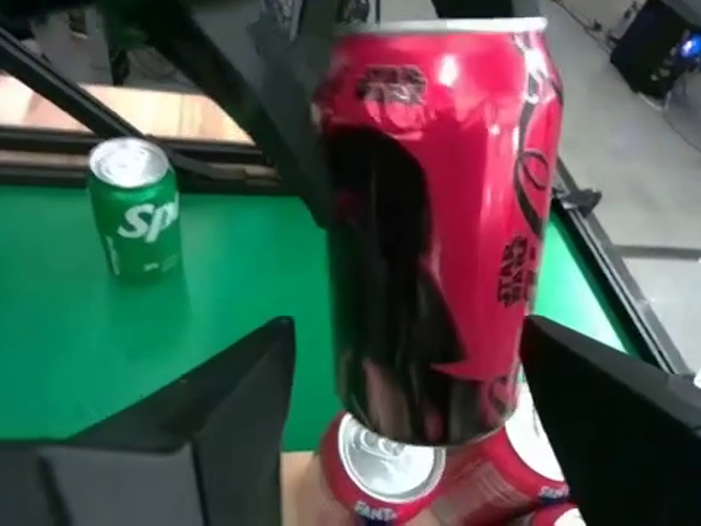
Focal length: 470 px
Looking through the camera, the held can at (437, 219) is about 10.7 cm away.
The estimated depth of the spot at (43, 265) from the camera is 43.7 cm.
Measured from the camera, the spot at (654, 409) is 6.4 cm away.
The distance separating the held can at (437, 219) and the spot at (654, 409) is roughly 5.8 cm.
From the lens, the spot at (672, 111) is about 292.5 cm away.
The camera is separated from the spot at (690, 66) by 283.6 cm.
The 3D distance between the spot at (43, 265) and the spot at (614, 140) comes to 278.0 cm.
